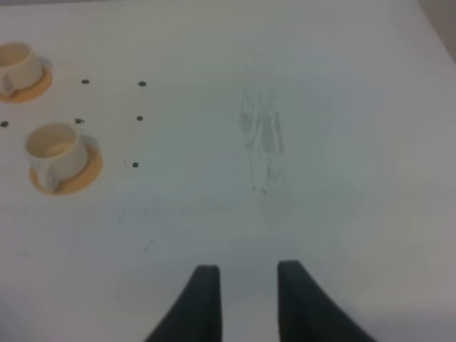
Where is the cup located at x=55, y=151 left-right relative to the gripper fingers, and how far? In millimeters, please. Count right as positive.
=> -185
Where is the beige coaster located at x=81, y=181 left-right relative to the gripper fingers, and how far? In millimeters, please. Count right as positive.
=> -153
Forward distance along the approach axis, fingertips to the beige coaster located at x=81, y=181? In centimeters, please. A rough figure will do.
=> 31
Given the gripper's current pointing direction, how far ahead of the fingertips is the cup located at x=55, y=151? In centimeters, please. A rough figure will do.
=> 33
